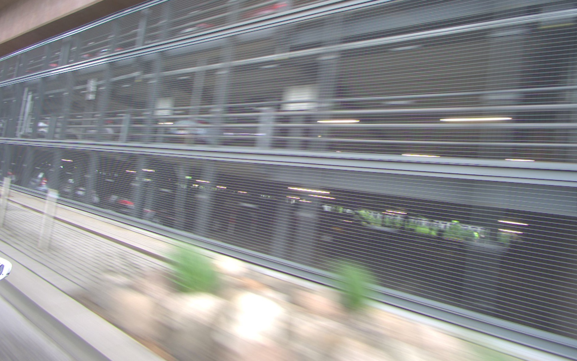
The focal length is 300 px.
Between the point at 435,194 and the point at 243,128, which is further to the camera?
the point at 243,128

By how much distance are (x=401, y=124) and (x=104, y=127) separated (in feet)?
28.5

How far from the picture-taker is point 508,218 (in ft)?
11.6

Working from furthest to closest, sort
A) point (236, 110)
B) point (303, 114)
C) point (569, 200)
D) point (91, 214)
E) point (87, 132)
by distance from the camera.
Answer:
point (87, 132) → point (91, 214) → point (236, 110) → point (303, 114) → point (569, 200)

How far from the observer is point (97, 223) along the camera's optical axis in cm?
776

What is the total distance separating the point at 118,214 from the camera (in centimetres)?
776

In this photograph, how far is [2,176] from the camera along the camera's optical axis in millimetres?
14518

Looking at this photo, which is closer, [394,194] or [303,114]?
[394,194]

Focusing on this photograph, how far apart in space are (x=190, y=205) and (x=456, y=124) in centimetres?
518

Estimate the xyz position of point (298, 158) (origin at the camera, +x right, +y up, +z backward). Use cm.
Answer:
(15, 49, -513)

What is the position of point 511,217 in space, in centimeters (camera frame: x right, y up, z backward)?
(261, -33, -349)

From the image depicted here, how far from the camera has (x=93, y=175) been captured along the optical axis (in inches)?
351

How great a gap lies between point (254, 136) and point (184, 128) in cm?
176

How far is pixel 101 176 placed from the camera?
8.55 metres

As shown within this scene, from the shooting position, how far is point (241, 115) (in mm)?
6232

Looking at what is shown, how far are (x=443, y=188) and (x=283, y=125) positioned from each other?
294 cm

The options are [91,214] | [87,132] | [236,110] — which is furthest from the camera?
[87,132]

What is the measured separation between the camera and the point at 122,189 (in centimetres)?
787

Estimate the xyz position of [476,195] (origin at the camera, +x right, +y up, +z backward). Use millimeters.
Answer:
(2567, -84, -4072)

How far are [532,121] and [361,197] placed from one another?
7.33ft

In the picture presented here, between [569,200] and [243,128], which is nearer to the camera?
[569,200]

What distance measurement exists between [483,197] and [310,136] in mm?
2649

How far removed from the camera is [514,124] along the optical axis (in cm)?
389
